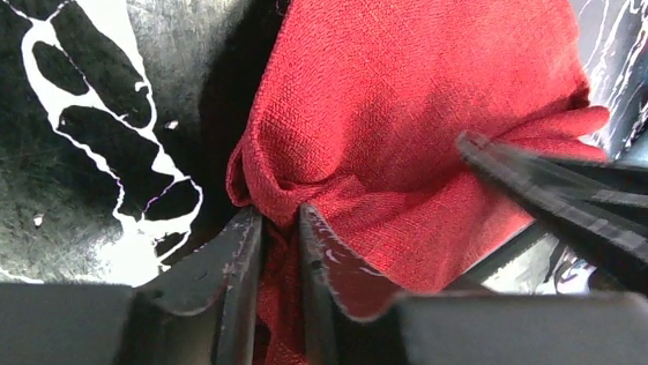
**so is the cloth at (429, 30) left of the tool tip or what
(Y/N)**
N

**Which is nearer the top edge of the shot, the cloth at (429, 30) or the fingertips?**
the cloth at (429, 30)

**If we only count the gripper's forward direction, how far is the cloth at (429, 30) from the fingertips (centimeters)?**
5 cm

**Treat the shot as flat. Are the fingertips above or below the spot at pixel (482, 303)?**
above

